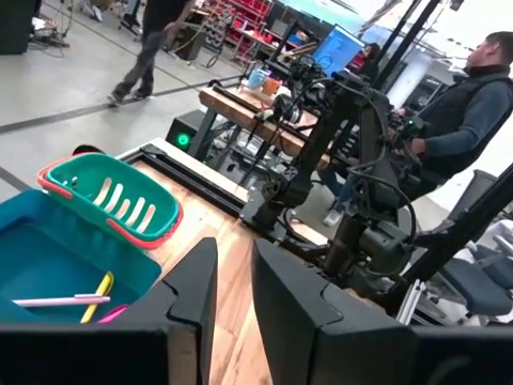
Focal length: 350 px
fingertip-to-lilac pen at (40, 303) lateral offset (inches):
left 9.3
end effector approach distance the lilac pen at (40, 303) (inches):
11.3
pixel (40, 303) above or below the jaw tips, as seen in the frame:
below
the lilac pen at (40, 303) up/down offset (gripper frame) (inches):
down 9.4
